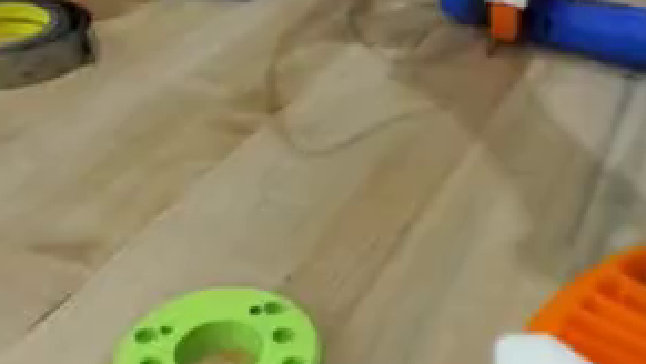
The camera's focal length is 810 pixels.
What's the 3D distance point (314, 314) to point (143, 209)? (Unit: cm) Don't use digits. Fourteen centimetres
What's the 3D distance point (414, 54) to point (25, 360)? (Unit: cm) Don't use digits. Thirty-eight centimetres
What's the 3D distance point (205, 280) to point (3, 354)? (Unit: cm) Don't use digits. Ten centimetres
Estimate the distance between the camera and point (205, 280). (Unit: cm) Don't use digits. Forty-three centimetres
I'd like the distance from the camera to point (414, 54). (Unit: cm) Don't use digits. Sixty-six centimetres
Work out how far point (307, 316) is from the camera's viewpoint. (Unit: cm) Don't use digits. Thirty-eight centimetres
Where along the depth axis is point (314, 314), counting from the camera? (Unit: cm) Don't use digits. Forty-one centimetres
How far does point (25, 360) lie from the point of view of this shot? (Unit: cm) Don't use digits. Thirty-nine centimetres
